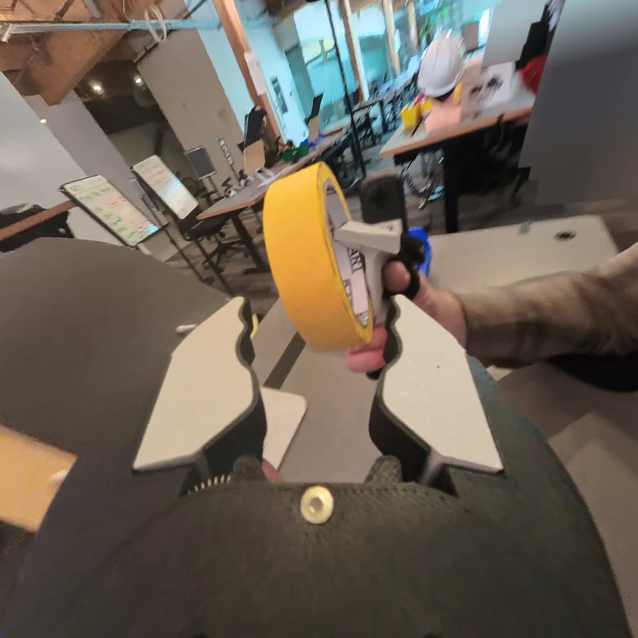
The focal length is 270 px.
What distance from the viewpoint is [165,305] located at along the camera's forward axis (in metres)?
0.416

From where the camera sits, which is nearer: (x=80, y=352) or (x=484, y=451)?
(x=484, y=451)

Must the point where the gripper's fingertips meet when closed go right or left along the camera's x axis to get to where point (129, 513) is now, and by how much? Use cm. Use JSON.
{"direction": "left", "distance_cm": 3.7}

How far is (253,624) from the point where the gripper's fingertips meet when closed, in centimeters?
11.8

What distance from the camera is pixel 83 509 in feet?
0.170

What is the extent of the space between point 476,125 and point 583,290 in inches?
59.08

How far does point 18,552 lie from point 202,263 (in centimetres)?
314.6

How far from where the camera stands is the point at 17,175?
311.3 centimetres

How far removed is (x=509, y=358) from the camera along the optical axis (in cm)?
32.5

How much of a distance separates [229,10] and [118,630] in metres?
5.163

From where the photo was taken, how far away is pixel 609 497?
10.98 inches

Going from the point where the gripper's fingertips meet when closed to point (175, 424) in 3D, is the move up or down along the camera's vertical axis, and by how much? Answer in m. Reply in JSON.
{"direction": "down", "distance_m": 0.037}

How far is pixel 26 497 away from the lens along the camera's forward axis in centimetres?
24.6

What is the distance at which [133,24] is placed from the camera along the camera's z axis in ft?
12.386

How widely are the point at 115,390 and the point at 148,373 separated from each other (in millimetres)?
37

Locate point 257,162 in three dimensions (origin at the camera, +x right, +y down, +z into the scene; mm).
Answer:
(-591, -1508, 2582)

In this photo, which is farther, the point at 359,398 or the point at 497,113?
the point at 497,113

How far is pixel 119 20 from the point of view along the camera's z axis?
3.810 metres

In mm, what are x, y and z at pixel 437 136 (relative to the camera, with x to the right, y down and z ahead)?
(648, -997, 1465)

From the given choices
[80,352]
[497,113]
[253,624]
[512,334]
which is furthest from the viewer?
[497,113]

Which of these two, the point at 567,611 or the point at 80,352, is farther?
the point at 80,352

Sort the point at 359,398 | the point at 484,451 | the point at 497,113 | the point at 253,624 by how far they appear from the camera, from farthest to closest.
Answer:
the point at 497,113 > the point at 359,398 > the point at 484,451 > the point at 253,624

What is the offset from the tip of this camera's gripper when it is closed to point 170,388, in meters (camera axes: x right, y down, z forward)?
(-0.043, 0.030, -0.066)

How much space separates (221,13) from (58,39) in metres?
3.049

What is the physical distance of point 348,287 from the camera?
17.6 centimetres

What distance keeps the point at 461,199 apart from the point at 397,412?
118.62 inches

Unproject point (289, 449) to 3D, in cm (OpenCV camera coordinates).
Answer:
(-4.9, 21.6, 44.3)
